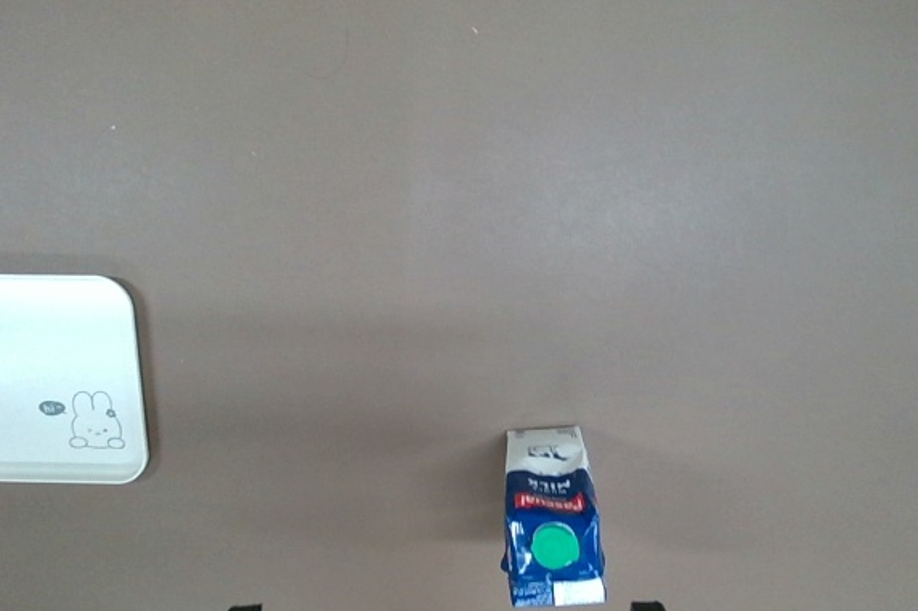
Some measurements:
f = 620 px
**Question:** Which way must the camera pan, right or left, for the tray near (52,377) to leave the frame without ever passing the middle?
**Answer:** right

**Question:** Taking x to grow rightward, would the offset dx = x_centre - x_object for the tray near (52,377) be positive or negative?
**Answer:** positive

